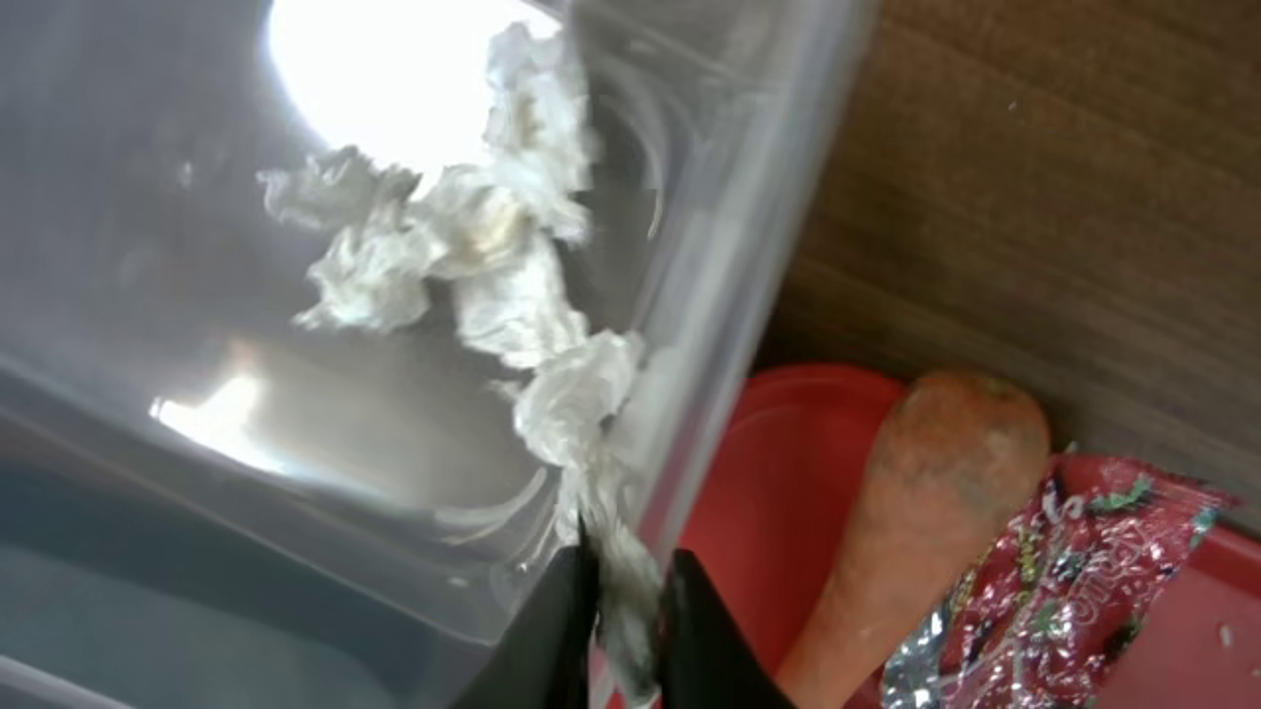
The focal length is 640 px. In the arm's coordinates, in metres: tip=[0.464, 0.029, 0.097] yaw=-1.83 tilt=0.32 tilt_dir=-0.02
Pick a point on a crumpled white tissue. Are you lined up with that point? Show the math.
Crumpled white tissue: at (473, 235)
Spot straight below the gripper: (657, 412)
Gap right in the image ~ -0.055 m
Gap up in the image ~ 0.055 m
Image right, in the arm's axes = (cos(yaw), sin(yaw)) = (cos(-1.83), sin(-1.83)) = (-0.256, -0.967)
Image up, in the arm's axes = (-sin(yaw), cos(yaw)) = (0.967, -0.256)
Move = gap right * image right + gap up * image up = -0.055 * (-0.256, -0.967) + 0.055 * (0.967, -0.256) = (0.067, 0.039) m
Goal = tip + move = (0.464, 0.029) + (0.067, 0.039) = (0.531, 0.068) m
Distance to move = sqrt(0.067**2 + 0.039**2) = 0.078 m
Lined up (within 0.02 m)? 0.078 >= 0.02, so no
